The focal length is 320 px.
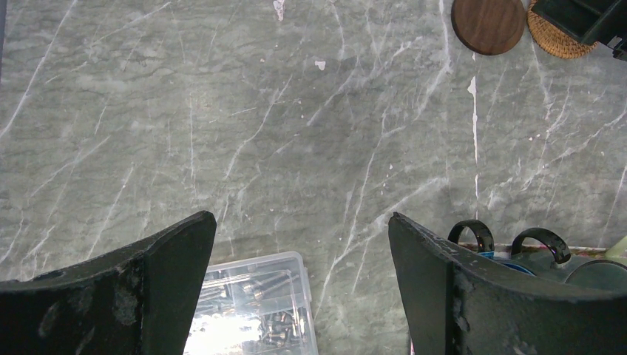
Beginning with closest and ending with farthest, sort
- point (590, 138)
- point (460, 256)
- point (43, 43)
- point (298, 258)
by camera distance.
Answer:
point (460, 256) < point (298, 258) < point (43, 43) < point (590, 138)

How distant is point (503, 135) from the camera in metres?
0.367

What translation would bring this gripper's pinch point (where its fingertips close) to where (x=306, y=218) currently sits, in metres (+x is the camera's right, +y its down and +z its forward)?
(0.000, 0.024, 0.189)

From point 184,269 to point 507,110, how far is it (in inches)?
15.40

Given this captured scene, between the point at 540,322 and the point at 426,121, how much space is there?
0.333 m

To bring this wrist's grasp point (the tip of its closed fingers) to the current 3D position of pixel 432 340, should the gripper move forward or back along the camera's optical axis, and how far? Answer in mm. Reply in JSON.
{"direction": "back", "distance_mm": 55}

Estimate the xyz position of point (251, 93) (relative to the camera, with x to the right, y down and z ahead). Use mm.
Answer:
(-66, -92, 342)

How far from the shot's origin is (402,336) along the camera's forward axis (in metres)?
0.341

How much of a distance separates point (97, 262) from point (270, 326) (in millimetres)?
250

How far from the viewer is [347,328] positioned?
336 mm

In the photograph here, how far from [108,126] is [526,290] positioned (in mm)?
372

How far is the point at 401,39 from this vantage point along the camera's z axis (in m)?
0.362

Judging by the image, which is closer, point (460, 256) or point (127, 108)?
point (460, 256)

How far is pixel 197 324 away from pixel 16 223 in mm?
205

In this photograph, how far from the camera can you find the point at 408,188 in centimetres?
35.2

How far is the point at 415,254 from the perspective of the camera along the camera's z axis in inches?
4.39

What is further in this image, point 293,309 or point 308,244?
point 308,244

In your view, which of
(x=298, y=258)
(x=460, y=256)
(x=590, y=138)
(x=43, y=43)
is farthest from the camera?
(x=590, y=138)

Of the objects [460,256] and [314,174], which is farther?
[314,174]

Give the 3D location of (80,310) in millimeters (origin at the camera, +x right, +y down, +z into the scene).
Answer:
(-47, 26, 64)

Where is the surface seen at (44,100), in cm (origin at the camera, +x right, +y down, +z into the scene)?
(-27.2, -8.1, 32.1)

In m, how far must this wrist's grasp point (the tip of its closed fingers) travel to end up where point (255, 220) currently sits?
0.193

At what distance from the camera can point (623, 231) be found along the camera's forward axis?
0.374 meters

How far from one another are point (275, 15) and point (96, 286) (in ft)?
1.140

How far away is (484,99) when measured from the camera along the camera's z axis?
1.206 ft

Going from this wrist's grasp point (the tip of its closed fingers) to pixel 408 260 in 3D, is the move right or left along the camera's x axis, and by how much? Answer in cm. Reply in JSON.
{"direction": "right", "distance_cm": 4.2}

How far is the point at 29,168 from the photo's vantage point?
315mm
